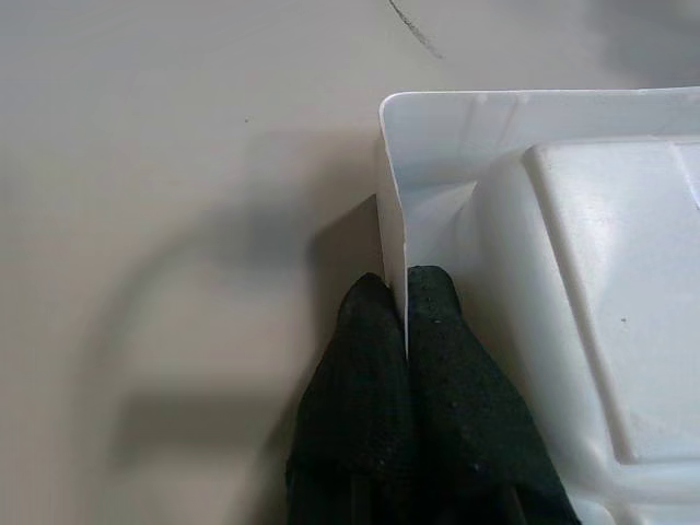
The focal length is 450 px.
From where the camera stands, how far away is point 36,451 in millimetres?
80

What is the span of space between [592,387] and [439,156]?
0.068m

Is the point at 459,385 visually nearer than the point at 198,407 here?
Yes

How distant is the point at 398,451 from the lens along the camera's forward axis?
0.183 ft

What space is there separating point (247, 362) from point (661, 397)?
0.233ft

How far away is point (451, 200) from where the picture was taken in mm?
121

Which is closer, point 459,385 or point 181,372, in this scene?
point 459,385

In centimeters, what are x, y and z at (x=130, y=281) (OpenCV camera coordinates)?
(-4.8, 0.3, 9.6)

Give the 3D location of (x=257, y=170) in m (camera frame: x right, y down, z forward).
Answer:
(-0.024, -0.024, 0.110)

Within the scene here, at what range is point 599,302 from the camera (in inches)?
2.77

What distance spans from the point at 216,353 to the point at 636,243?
80 mm

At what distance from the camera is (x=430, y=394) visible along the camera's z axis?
0.062 metres

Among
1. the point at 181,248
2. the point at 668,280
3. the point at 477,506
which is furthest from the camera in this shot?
the point at 181,248

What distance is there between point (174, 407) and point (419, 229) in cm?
7.1

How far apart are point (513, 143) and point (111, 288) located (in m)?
0.100

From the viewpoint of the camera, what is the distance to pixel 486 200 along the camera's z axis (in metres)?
0.089

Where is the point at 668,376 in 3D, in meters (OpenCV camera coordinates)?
(0.047, 0.017, 0.067)

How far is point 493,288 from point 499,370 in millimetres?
20

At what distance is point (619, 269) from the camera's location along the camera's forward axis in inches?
2.88

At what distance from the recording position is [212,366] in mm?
89

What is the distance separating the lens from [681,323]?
7.0 cm

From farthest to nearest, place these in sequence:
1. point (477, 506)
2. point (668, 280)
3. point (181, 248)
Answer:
point (181, 248), point (668, 280), point (477, 506)
